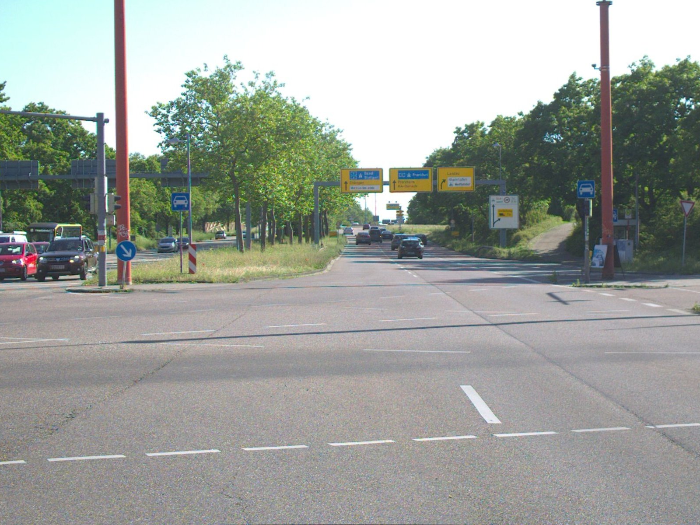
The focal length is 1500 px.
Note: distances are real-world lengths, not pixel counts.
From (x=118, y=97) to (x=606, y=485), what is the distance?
131 feet

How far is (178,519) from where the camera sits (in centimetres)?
839

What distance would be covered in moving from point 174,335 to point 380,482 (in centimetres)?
1384

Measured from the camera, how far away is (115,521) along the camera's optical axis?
831cm

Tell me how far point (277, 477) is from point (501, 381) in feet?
21.9

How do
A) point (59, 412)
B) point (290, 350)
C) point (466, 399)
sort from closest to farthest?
point (59, 412) < point (466, 399) < point (290, 350)

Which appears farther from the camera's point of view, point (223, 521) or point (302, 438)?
point (302, 438)

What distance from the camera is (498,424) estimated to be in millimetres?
12678

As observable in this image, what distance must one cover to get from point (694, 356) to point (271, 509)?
38.4 ft

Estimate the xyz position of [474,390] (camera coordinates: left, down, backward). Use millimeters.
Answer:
(-1264, 1289, -15213)

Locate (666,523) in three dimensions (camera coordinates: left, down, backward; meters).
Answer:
(-1.77, 1.45, -8.40)

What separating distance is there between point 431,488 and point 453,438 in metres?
2.29

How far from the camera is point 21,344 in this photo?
21.2 m

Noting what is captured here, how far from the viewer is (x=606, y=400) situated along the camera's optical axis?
565 inches

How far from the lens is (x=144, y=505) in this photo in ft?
29.2

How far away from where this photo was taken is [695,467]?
10.4 metres

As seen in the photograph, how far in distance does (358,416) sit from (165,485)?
3.58m

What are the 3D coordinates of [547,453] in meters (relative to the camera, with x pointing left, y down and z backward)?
(-1.45, 1.40, -11.05)

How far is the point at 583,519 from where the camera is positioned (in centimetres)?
837

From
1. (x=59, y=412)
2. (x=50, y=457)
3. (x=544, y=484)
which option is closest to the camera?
(x=544, y=484)

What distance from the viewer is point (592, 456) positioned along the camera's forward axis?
35.6 ft

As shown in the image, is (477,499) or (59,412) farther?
(59,412)

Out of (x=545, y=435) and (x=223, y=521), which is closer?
(x=223, y=521)
